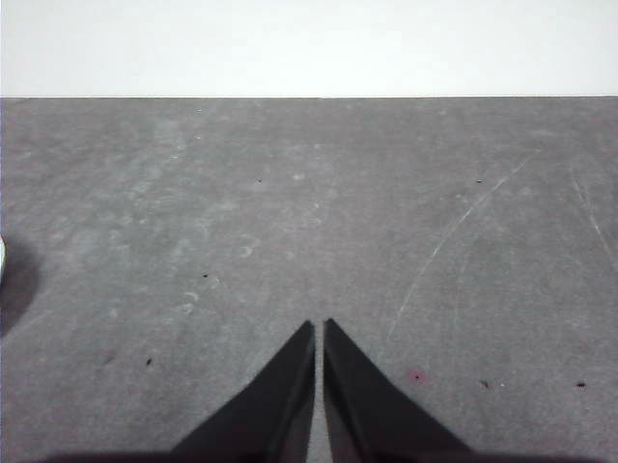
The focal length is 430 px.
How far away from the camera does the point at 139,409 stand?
0.763 feet

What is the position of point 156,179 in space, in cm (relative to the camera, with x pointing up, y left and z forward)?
(5.4, 17.1, 46.6)

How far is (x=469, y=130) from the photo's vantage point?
0.573m

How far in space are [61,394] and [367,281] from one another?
0.666ft

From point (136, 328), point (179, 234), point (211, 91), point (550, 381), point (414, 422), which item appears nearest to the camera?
point (414, 422)

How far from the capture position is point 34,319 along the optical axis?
291mm

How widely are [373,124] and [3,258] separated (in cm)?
44.7

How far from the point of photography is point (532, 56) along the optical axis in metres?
0.650

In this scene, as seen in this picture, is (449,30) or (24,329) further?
(449,30)

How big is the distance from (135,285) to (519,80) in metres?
0.626

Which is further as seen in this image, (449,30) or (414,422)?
(449,30)

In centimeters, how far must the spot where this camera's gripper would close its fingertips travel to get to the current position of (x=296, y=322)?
16.7

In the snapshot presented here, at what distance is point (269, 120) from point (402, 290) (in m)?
0.390

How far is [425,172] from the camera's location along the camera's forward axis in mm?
473

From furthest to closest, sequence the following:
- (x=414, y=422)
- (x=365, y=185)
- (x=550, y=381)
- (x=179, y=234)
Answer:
(x=365, y=185) → (x=179, y=234) → (x=550, y=381) → (x=414, y=422)

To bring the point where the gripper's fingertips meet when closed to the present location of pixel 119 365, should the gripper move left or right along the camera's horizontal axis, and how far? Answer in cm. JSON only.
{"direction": "left", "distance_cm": 11.7}

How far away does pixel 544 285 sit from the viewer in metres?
0.315

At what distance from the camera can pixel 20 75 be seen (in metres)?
0.705

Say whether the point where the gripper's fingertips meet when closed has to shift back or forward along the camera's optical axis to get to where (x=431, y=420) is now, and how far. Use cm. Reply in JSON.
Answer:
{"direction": "back", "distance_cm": 4.8}

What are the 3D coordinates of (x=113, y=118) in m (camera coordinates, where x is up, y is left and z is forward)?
(0.163, 0.295, 0.634)

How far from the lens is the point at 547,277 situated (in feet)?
1.062

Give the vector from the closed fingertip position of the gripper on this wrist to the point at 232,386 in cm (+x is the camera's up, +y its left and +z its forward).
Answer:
(-5.8, 4.8, 12.2)

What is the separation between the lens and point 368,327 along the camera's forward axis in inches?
11.14

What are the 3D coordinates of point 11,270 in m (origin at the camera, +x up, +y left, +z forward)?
(-0.031, 0.235, 0.337)

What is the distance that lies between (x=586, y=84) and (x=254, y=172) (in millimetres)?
541

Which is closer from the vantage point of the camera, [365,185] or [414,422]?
[414,422]

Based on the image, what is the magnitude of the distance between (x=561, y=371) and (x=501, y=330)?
0.131ft
